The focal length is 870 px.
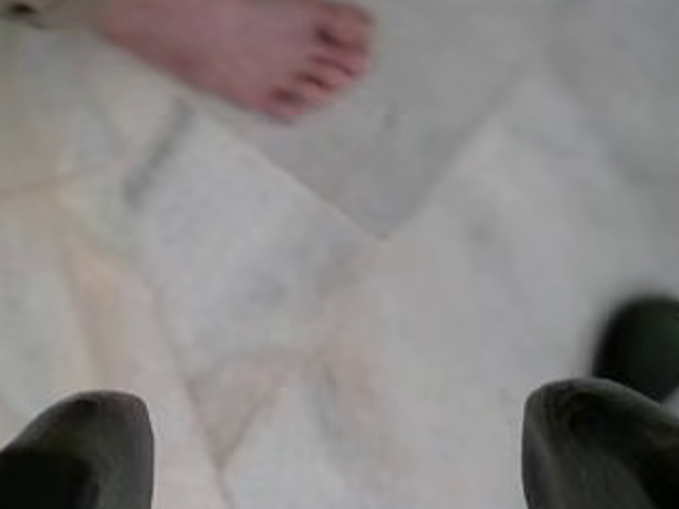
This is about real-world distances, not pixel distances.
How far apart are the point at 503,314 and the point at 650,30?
0.739ft

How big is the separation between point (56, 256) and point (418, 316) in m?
0.306

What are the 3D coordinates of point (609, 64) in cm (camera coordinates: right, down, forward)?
(19.3, -13.4, 65.1)

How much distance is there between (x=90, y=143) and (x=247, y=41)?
164 mm

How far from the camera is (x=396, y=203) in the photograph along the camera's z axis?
0.661 m

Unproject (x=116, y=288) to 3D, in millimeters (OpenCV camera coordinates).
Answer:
(-181, 27, 696)

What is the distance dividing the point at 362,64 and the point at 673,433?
2.039 feet

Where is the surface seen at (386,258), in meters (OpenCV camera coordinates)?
(0.035, 0.004, 0.657)

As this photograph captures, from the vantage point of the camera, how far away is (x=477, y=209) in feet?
2.135

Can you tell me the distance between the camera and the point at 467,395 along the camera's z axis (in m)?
0.632

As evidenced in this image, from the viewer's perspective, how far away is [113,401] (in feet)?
0.297

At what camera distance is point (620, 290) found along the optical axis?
627 millimetres

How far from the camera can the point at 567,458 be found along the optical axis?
0.087 meters

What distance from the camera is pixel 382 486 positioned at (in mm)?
632

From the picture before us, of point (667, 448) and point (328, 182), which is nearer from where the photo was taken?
point (667, 448)

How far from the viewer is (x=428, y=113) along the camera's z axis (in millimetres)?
667

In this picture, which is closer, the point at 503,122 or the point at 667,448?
the point at 667,448

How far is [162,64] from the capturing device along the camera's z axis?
69.2 centimetres

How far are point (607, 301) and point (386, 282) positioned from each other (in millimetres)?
158

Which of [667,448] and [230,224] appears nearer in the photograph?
[667,448]

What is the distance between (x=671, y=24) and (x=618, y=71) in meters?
0.048
